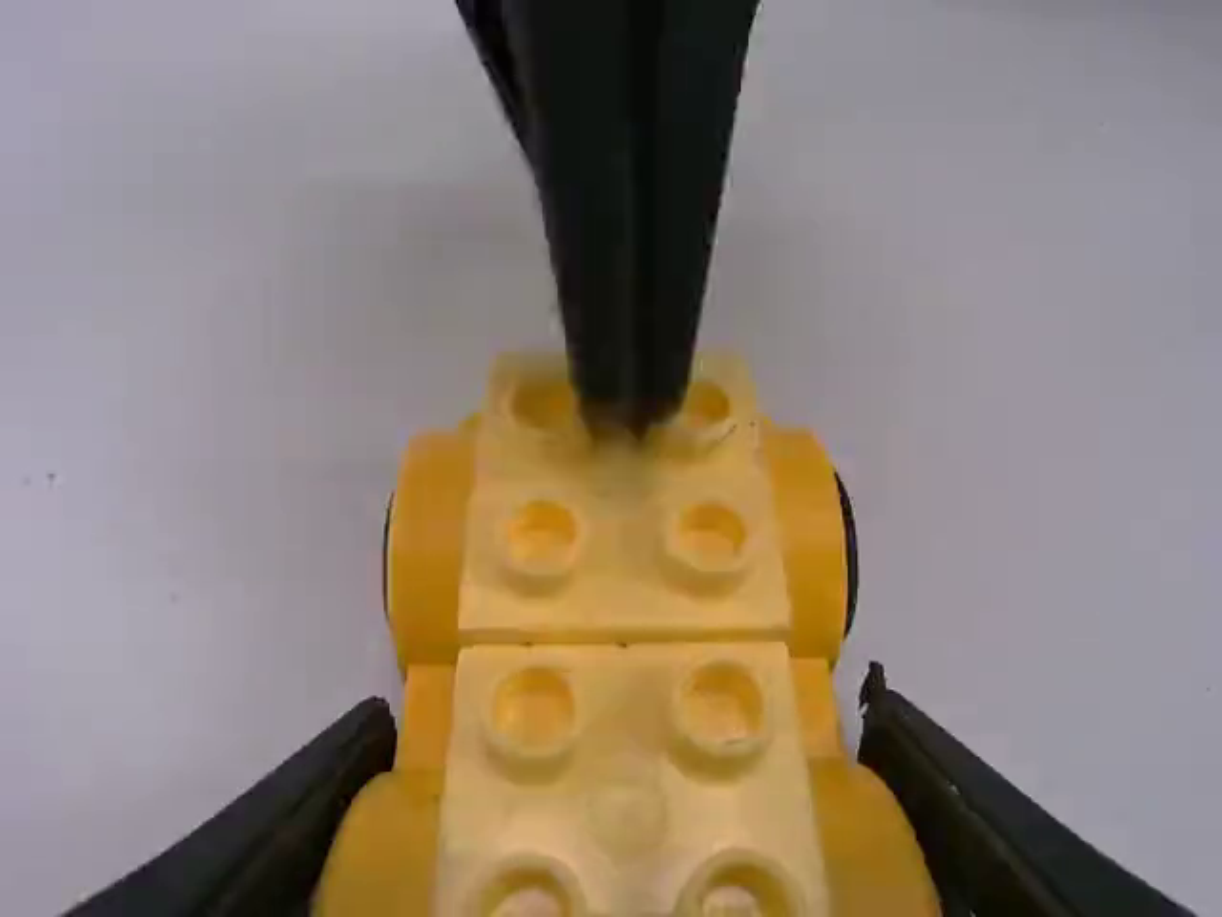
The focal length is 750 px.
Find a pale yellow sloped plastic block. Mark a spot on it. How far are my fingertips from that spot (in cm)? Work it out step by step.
Where the fingertips would meet: pixel (631, 736), depth ≈ 9.5 cm
Pale yellow sloped plastic block: pixel (625, 782), depth ≈ 6.0 cm
Ahead = object depth - fingertip depth = 6.0 - 9.5 = -3.5 cm
Right of the fingertips ≈ -0.1 cm
Down from the fingertips ≈ -0.9 cm
Distance = sqrt(ahead^2 + right^2 + down^2) = sqrt((-3.5)^2 + (-0.1)^2 + (-0.9)^2) = 3.6 cm
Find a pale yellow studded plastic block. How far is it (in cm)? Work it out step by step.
Location: (608, 543)
Edge pixels: (470, 501), (772, 498)
Size in the image = sqrt((772 - 470)^2 + (501 - 498)^2) = 302 px
Physical size ≈ 3.0 cm
Depth = focal length * physical size / size in the image = 750 * 3.0 / 302 = 7.5 cm
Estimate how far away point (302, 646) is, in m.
0.115
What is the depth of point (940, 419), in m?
0.145
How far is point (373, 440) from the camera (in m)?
0.140
